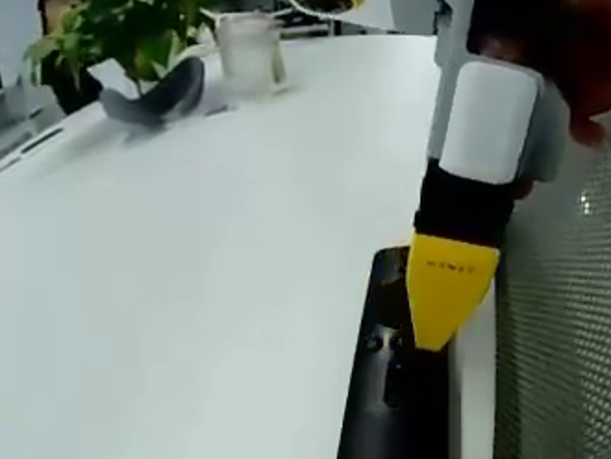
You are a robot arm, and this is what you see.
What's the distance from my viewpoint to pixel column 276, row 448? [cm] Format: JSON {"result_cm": 13.2}
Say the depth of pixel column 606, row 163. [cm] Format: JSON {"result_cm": 14.4}
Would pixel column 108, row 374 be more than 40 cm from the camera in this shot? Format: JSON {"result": false}
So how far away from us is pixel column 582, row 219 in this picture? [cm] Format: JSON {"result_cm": 15.1}
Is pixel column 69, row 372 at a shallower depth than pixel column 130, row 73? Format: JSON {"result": true}
